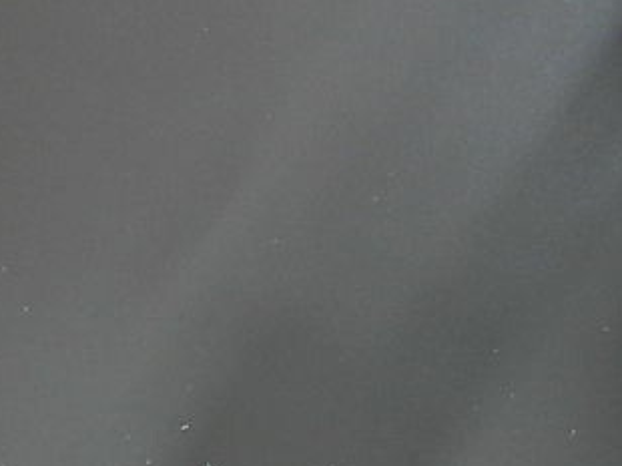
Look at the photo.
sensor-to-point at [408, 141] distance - 385 millimeters
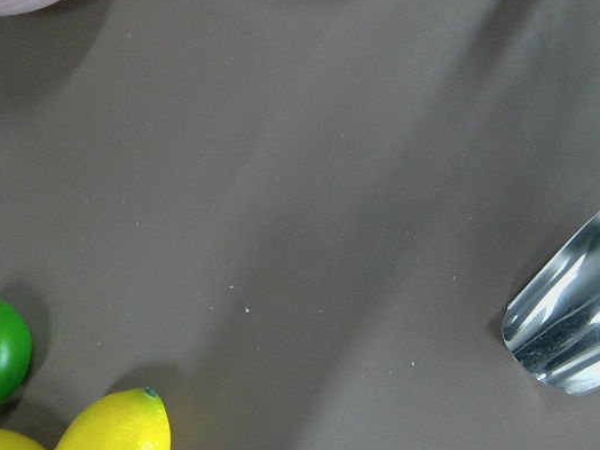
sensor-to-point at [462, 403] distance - 348 millimeters
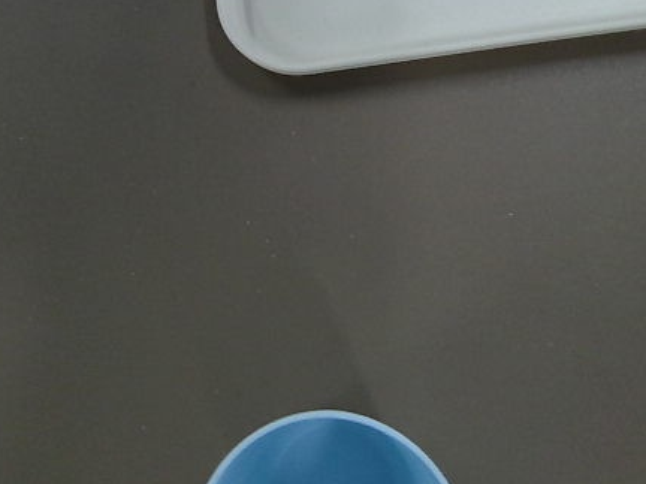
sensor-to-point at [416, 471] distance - 220 millimeters
